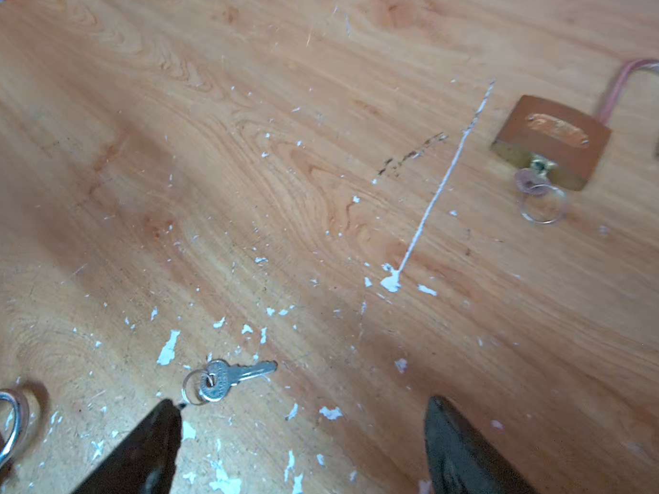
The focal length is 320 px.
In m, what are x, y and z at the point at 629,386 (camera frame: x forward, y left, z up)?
(0.178, -0.147, -0.064)

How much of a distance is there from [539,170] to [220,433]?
24.2 centimetres

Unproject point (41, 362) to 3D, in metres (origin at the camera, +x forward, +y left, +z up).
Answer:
(0.193, 0.183, -0.069)

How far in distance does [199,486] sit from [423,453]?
0.115 m

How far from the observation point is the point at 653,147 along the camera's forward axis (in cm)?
22.8

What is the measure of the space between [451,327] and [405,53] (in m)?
0.215

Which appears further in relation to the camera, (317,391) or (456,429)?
(317,391)

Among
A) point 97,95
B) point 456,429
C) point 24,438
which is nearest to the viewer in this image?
point 456,429

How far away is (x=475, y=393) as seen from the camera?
179mm

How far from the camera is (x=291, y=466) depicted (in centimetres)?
16.9

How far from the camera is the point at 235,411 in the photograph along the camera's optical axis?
17.9cm

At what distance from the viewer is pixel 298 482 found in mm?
166

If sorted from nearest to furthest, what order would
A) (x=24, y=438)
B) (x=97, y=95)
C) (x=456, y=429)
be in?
(x=456, y=429), (x=24, y=438), (x=97, y=95)

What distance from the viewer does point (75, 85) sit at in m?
0.288

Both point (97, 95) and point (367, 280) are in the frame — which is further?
point (97, 95)

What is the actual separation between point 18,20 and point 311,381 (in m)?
0.505

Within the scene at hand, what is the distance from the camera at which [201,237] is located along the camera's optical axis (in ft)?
0.723

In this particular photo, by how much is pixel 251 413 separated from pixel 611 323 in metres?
0.199

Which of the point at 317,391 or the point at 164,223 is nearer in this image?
the point at 317,391

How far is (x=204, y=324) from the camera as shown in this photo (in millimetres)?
197

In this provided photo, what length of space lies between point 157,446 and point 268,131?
0.718 ft

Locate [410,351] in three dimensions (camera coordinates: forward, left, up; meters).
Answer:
(0.187, -0.044, -0.054)

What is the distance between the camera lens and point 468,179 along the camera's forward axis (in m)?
0.226
